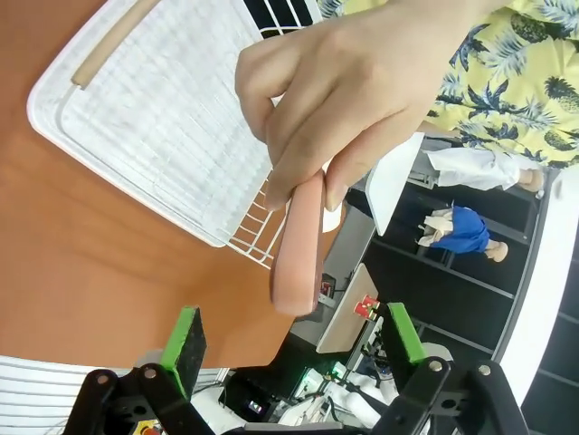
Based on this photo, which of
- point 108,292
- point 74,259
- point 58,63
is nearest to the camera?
point 58,63

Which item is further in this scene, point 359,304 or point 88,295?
point 359,304

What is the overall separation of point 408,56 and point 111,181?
1.149ft

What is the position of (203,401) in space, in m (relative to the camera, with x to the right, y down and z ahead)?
(-0.246, 0.519, 0.836)

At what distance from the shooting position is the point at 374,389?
7.456 feet

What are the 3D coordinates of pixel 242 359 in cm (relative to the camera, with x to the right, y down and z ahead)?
(-12.4, 36.8, 83.3)

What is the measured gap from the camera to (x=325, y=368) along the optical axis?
212.0 centimetres

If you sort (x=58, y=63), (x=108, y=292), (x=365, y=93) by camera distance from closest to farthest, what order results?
(x=365, y=93) < (x=58, y=63) < (x=108, y=292)

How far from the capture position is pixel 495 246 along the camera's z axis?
7.478 ft

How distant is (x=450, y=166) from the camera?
1736mm

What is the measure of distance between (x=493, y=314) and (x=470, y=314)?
34.8 centimetres

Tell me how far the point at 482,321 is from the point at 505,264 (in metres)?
0.90

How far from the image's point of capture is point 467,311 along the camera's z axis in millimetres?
4038

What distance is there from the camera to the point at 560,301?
3.42 m

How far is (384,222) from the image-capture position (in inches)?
58.77

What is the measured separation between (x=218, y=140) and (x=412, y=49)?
0.38m

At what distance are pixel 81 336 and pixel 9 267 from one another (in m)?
0.16

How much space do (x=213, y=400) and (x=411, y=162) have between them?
1388mm

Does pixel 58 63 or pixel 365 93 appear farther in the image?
pixel 58 63

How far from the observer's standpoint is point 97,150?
329mm

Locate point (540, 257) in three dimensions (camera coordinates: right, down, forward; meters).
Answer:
(3.635, 0.496, 3.708)

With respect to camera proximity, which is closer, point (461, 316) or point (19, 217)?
point (19, 217)

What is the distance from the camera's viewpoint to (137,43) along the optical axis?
0.32 metres
